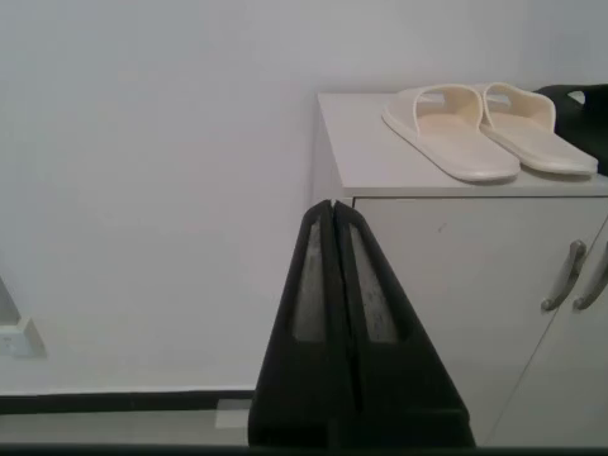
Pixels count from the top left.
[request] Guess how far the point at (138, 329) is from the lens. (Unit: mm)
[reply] 719
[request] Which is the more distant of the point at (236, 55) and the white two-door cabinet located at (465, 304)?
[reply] point at (236, 55)
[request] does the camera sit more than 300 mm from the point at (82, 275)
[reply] Yes
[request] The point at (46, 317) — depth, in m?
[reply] 0.688
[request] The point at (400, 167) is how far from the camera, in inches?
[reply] 13.2
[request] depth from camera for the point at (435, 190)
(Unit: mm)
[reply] 314
